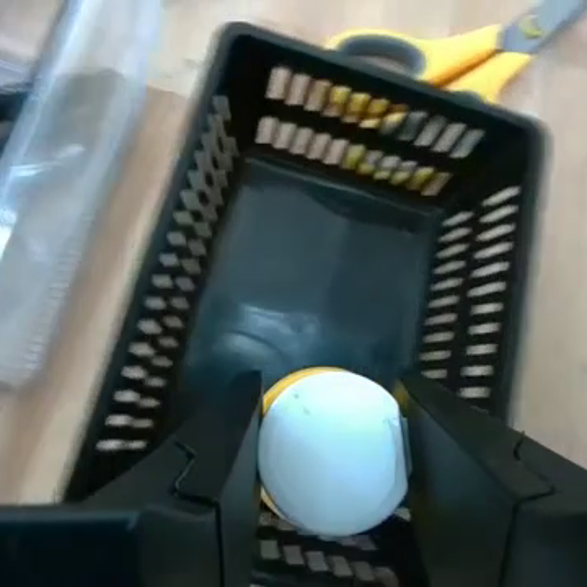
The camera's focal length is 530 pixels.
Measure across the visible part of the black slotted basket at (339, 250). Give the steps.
Actual span ≈ 10.9 cm
Edges: (146, 258), (512, 376)
Span in pixels = √((512 − 146)² + (376 − 258)²) = 385 px
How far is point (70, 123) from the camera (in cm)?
20.5
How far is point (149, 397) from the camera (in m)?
0.167
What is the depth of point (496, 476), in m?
0.064
